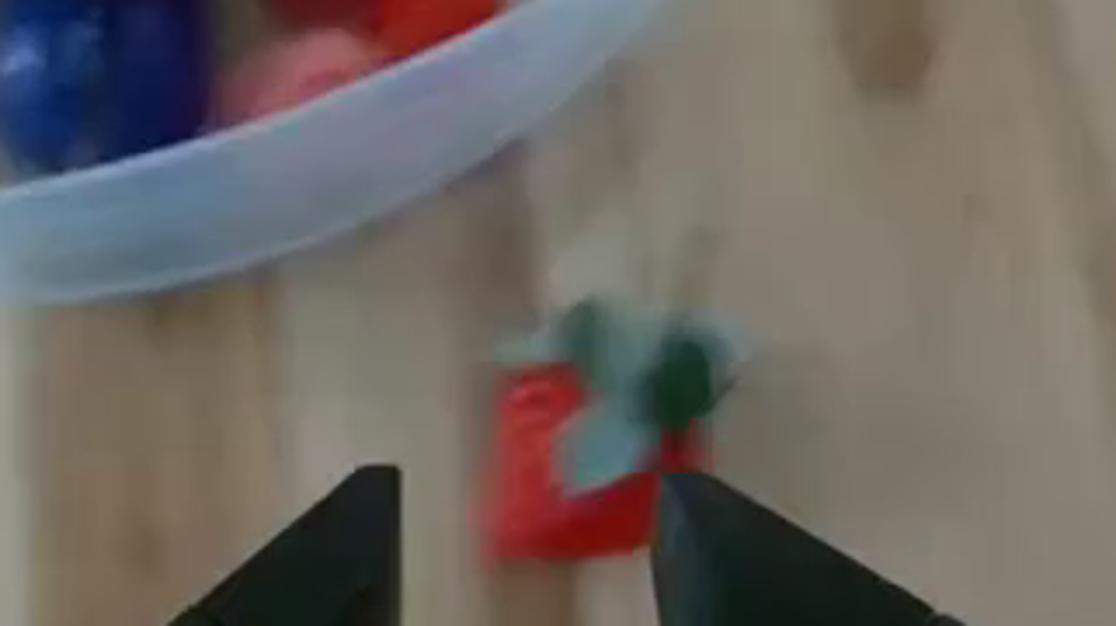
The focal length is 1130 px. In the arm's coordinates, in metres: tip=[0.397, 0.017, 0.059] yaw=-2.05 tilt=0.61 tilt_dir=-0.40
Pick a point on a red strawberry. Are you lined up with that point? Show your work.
Red strawberry: at (551, 523)
Spot straight below the gripper: (538, 559)
Error right in the image ≈ 0.002 m
Error up in the image ≈ 0.005 m
Image right, in the arm's axes = (cos(yaw), sin(yaw)) = (cos(-2.05), sin(-2.05)) = (-0.461, -0.887)
Image up, in the arm's axes = (-sin(yaw), cos(yaw)) = (0.887, -0.461)
Move = error right × image right + error up × image up = 0.002 × (-0.461, -0.887) + 0.005 × (0.887, -0.461) = (0.004, -0.004) m
New position = tip + move = (0.397, 0.017) + (0.004, -0.004) = (0.401, 0.013) m
Length of the move = √(0.004² + (-0.004)²) = 0.006 m
Lined up (within 0.02 m)? 0.006 < 0.02, so yes
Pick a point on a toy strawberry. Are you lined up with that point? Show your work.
Toy strawberry: at (620, 377)
Spot straight below the gripper: (538, 559)
Error right in the image ≈ 0.013 m
Error up in the image ≈ 0.026 m
Image right, in the arm's axes = (cos(yaw), sin(yaw)) = (cos(-2.05), sin(-2.05)) = (-0.461, -0.887)
Image up, in the arm's axes = (-sin(yaw), cos(yaw)) = (0.887, -0.461)
Move = error right × image right + error up × image up = 0.013 × (-0.461, -0.887) + 0.026 × (0.887, -0.461) = (0.017, -0.024) m
New position = tip + move = (0.397, 0.017) + (0.017, -0.024) = (0.414, -0.007) m
Length of the move = √(0.017² + (-0.024)²) = 0.029 m
Lined up (within 0.02 m)? 0.029 ≥ 0.02, so no
